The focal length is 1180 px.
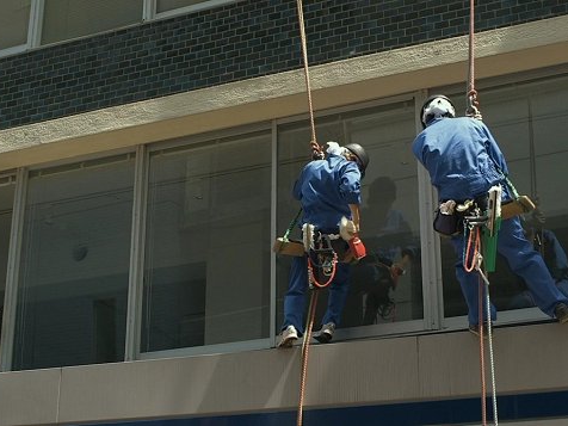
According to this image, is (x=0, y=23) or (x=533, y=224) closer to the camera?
(x=533, y=224)

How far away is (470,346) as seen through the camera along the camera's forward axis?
8.82m

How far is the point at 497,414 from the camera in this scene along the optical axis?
27.6ft

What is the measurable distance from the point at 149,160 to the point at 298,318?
8.75 feet

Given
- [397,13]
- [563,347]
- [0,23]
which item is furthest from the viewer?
[0,23]

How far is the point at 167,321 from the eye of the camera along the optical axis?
10.8 metres

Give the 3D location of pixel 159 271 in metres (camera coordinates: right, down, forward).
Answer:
(-1.16, 0.54, 11.02)

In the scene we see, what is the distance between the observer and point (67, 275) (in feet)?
37.6

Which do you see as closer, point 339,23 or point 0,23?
point 339,23

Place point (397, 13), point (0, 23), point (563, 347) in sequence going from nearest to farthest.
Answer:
1. point (563, 347)
2. point (397, 13)
3. point (0, 23)

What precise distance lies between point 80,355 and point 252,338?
1824 millimetres

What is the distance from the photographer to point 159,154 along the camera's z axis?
11437mm

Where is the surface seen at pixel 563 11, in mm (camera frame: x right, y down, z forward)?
(2279, -1642, 9634)

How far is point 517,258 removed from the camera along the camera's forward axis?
8704 mm

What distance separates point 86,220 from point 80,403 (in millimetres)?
2063

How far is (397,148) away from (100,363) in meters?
3.38

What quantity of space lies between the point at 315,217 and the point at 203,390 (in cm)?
171

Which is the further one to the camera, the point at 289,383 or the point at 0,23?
the point at 0,23

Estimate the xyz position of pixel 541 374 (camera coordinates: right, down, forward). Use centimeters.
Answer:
(185, 116, 853)

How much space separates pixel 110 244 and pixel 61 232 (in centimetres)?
66

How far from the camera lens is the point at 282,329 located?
32.2ft

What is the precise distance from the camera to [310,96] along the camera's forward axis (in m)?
10.3

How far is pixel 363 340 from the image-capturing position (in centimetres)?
934
